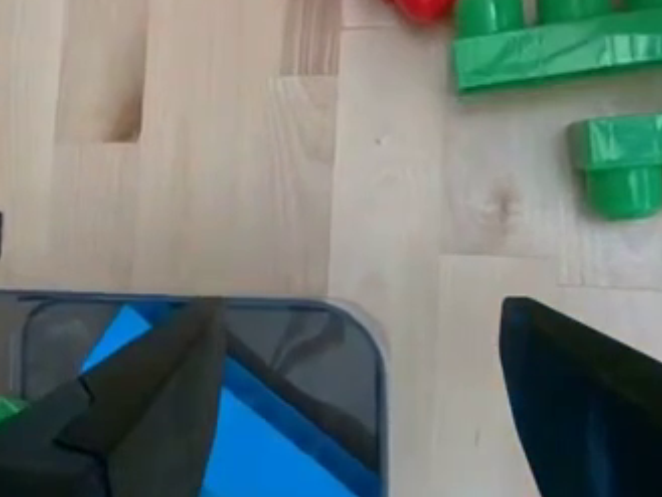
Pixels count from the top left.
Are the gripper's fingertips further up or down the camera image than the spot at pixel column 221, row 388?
Up.
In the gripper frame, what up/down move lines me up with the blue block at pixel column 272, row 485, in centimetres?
Down: 12.9 centimetres.
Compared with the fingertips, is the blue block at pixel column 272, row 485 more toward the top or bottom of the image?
Bottom.
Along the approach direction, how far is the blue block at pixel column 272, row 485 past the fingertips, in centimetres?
Approx. 9.9 centimetres.
